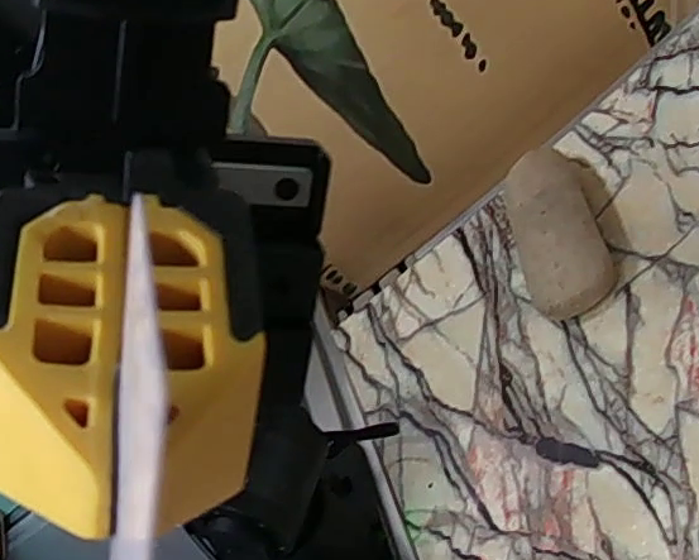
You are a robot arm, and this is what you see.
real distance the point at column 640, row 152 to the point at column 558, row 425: 22.9 cm.
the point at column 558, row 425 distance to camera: 50.5 cm.
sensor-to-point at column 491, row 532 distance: 48.3 cm.
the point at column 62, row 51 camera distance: 19.0 cm.
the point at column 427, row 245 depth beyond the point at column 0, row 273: 57.5 cm.
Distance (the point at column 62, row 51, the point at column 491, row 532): 38.9 cm.
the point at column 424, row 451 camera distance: 56.2 cm.
